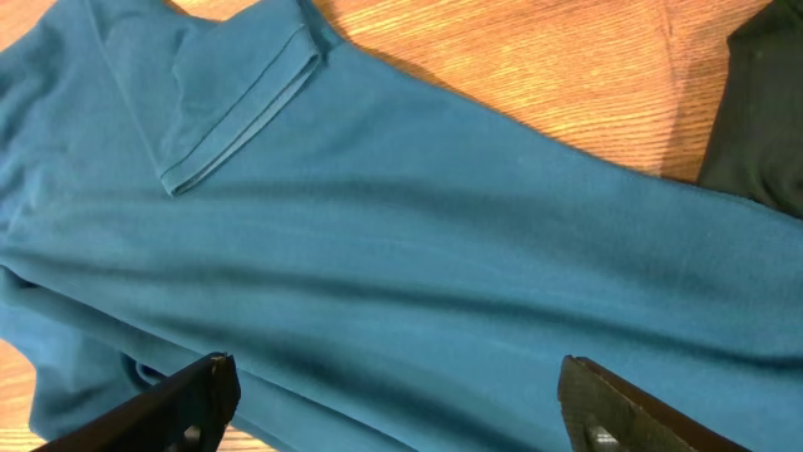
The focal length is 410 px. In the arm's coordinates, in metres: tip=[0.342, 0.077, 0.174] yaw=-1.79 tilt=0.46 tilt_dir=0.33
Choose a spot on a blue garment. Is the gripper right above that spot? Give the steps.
Blue garment: at (280, 209)
Where the gripper would land: (465, 271)
Offset right in the image ≈ -0.136 m
Offset up in the image ≈ 0.038 m
Image right, in the arm's axes = (cos(yaw), sin(yaw)) = (cos(-1.79), sin(-1.79)) = (-0.217, -0.976)
Image up, in the arm's axes = (-sin(yaw), cos(yaw)) = (0.976, -0.217)
Move = offset right × image right + offset up × image up = -0.136 × (-0.217, -0.976) + 0.038 × (0.976, -0.217) = (0.067, 0.124) m
Target = tip + move = (0.342, 0.077) + (0.067, 0.124) = (0.409, 0.201) m
Distance to move = √(0.067² + 0.124²) = 0.141 m
Lined up (within 0.02 m)? 0.141 ≥ 0.02, so no
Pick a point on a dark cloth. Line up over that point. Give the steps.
Dark cloth: at (750, 170)
Where the gripper would land: (465, 271)
Offset right in the image ≈ 0.144 m
Offset up in the image ≈ 0.060 m
Image right, in the arm's axes = (cos(yaw), sin(yaw)) = (cos(-1.79), sin(-1.79)) = (-0.217, -0.976)
Image up, in the arm's axes = (-sin(yaw), cos(yaw)) = (0.976, -0.217)
Move = offset right × image right + offset up × image up = 0.144 × (-0.217, -0.976) + 0.060 × (0.976, -0.217) = (0.027, -0.154) m
Target = tip + move = (0.342, 0.077) + (0.027, -0.154) = (0.369, -0.077) m
Distance to move = √(0.027² + (-0.154)²) = 0.156 m
Lined up before moving (within 0.02 m)? 0.156 ≥ 0.02, so no
